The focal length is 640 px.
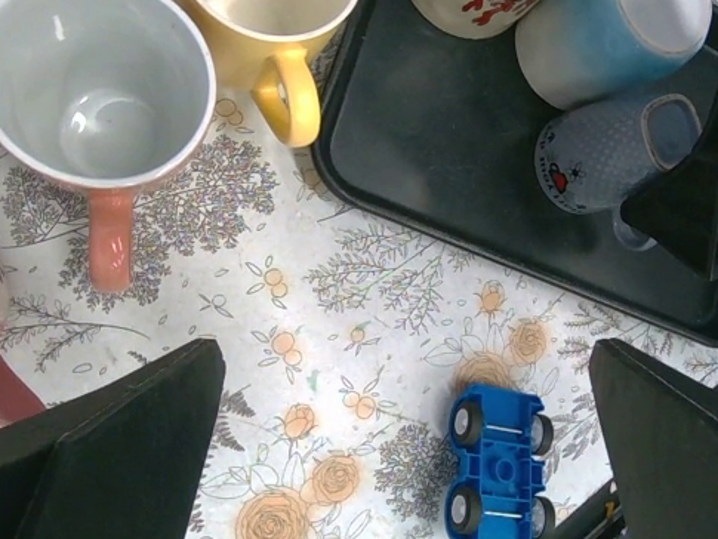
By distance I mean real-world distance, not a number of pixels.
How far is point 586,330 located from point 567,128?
0.448 feet

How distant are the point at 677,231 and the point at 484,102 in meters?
0.146

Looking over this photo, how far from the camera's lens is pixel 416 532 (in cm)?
37.5

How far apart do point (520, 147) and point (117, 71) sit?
240 mm

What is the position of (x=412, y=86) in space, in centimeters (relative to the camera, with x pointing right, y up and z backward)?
(3.3, 11.2, -38.8)

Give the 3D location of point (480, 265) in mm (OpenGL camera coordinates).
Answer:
(77, 2, -397)

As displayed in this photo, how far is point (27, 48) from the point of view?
25.7 cm

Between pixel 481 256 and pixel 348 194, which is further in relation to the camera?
pixel 481 256

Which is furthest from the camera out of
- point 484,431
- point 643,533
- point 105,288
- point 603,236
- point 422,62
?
point 603,236

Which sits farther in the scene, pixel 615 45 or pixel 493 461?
pixel 493 461

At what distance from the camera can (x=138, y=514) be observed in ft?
0.352

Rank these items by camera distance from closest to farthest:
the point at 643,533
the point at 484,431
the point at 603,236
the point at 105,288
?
the point at 643,533 → the point at 105,288 → the point at 484,431 → the point at 603,236

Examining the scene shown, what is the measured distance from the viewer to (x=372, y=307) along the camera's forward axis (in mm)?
374

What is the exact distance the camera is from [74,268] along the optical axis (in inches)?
12.97

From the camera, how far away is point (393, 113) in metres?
0.383

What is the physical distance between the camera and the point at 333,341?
366 millimetres

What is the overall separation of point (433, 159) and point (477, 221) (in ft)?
0.157

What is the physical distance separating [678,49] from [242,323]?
28.6 cm

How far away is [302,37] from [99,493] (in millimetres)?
210

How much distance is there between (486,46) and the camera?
405mm

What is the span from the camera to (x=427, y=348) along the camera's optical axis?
38.3 cm

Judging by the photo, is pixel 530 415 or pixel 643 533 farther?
pixel 530 415

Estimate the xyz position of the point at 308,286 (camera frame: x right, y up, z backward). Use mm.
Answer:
(-27, -10, -364)
